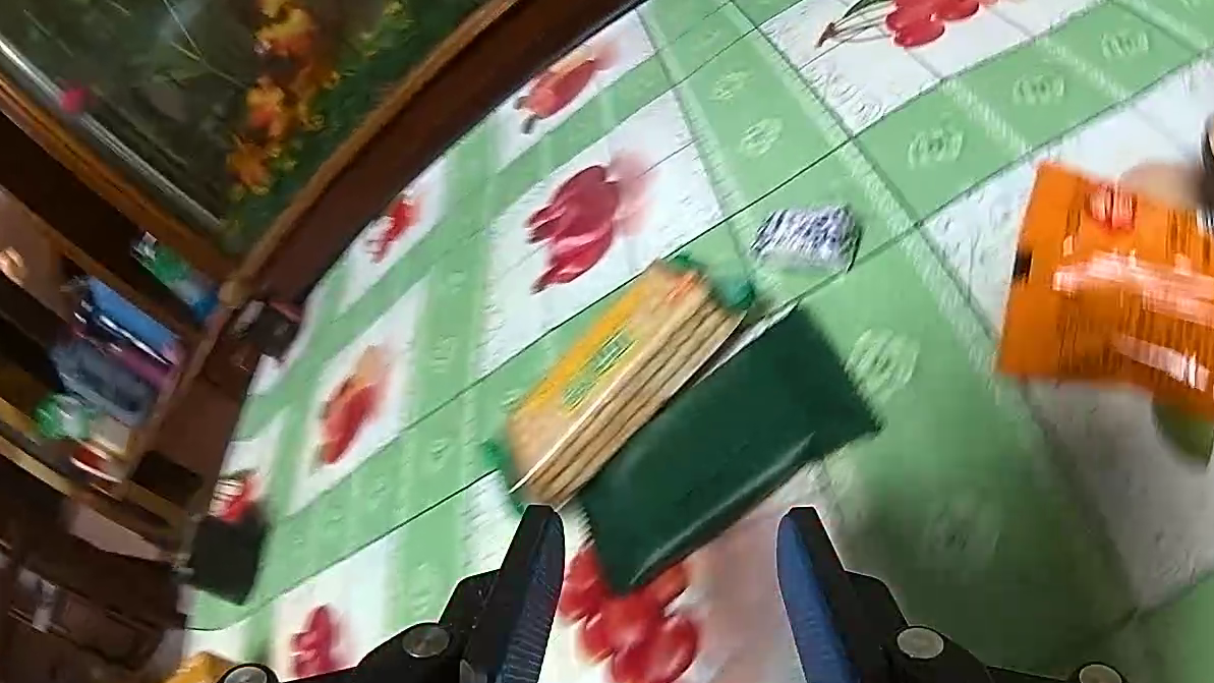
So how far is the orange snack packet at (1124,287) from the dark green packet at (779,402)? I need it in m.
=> 0.102 meters
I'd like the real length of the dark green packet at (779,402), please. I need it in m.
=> 0.092 meters
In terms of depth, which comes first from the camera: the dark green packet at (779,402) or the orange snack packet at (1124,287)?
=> The orange snack packet
